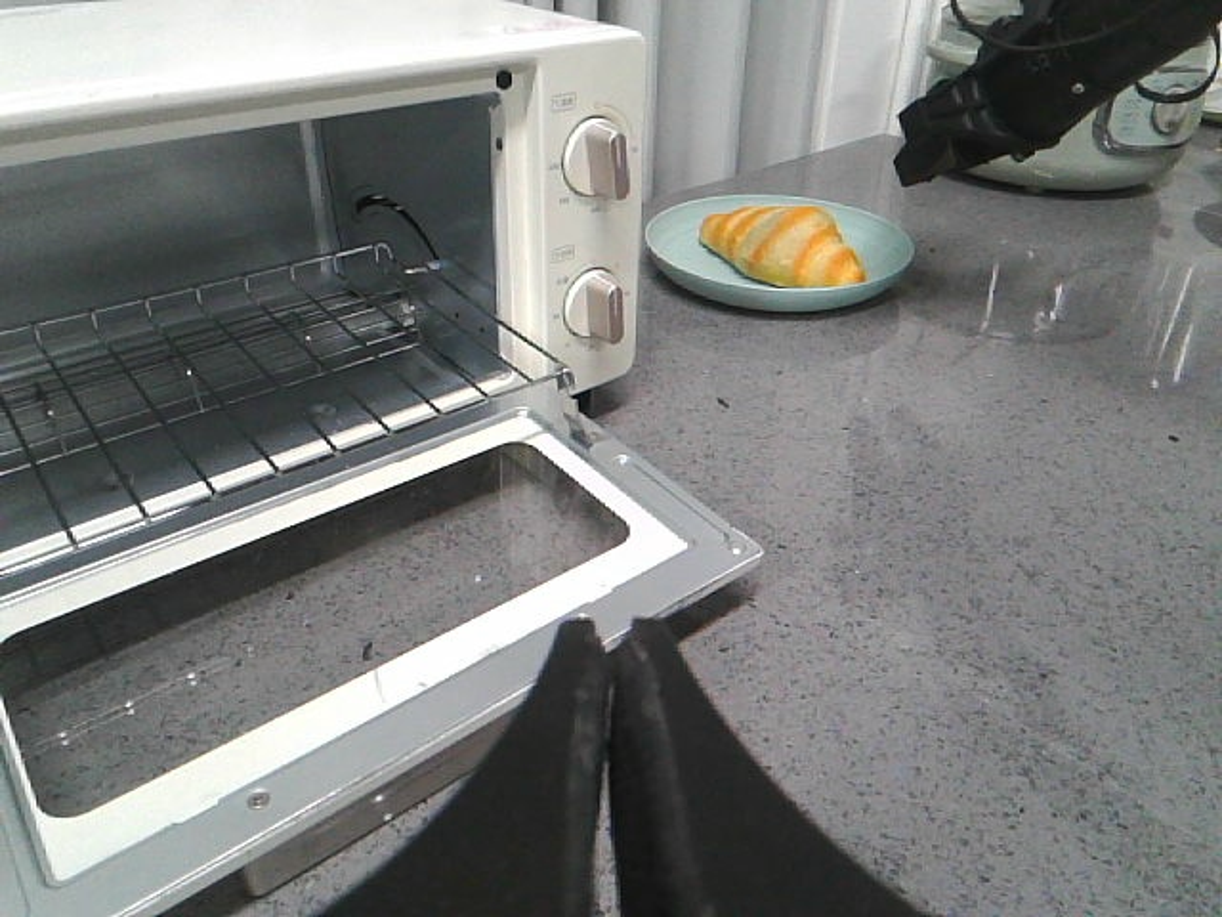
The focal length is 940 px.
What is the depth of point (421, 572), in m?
0.417
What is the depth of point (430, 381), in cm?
48.3
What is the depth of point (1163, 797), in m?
0.323
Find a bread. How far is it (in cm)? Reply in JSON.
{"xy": [787, 247], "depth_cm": 66.7}
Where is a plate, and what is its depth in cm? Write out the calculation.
Position in the image: (673, 234)
Edge pixels: (652, 253), (913, 253)
Size in pixels = 913 - 652 = 261 px
Real size ~ 18.9 cm
Depth = focal length * real size / size in pixels = 940 * 18.9 / 261 = 68.1 cm
